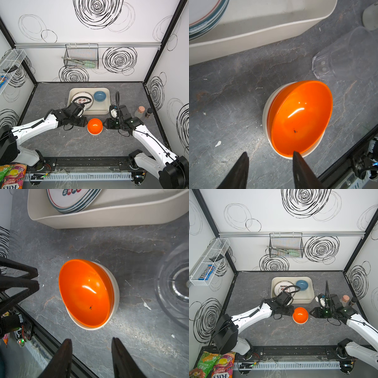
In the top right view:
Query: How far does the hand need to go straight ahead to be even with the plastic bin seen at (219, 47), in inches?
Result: I'd say 3.1 inches.
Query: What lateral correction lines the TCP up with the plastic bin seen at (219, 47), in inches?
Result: Around 2.4 inches left.
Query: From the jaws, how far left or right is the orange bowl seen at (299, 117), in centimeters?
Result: 5.4 centimeters right, roughly.
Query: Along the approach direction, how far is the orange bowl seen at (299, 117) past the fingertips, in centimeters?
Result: Close to 9.5 centimeters.
